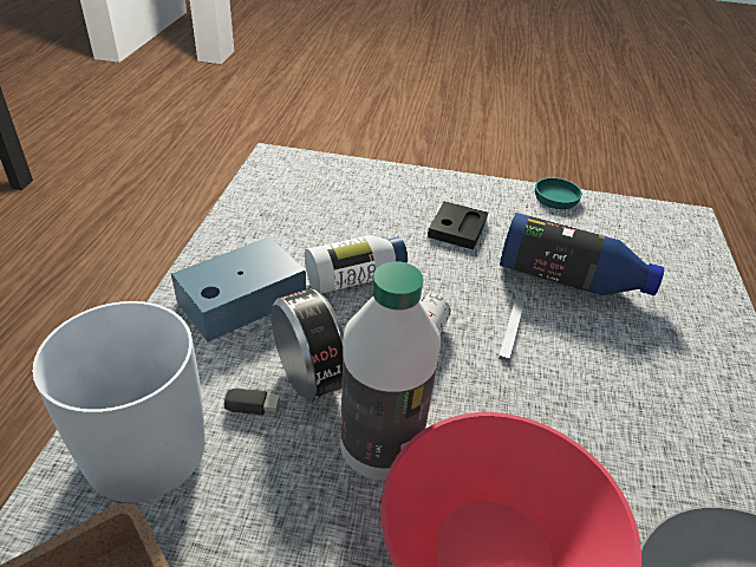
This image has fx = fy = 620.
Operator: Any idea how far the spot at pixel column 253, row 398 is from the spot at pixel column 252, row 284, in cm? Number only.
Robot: 12
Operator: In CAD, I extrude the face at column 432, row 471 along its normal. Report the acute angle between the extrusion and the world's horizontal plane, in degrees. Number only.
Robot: 37
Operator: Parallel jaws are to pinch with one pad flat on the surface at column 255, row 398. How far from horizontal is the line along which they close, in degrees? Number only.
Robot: 88
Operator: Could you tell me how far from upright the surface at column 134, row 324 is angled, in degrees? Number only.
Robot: 0
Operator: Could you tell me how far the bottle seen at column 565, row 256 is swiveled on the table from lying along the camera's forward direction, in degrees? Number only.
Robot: 70
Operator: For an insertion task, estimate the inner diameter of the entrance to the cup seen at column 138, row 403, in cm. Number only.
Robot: 9
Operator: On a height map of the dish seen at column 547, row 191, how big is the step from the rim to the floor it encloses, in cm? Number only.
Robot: 1
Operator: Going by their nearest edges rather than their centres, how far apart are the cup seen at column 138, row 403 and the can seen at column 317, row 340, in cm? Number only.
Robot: 7
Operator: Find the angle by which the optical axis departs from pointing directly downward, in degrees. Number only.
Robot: 49
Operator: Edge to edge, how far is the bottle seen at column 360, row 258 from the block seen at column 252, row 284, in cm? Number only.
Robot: 1
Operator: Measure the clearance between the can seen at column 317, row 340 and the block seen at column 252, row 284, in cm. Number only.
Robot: 4
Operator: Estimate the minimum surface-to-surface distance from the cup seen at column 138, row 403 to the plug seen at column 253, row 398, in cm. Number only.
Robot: 2
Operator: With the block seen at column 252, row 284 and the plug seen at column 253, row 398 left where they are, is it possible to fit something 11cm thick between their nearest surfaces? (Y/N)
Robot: N
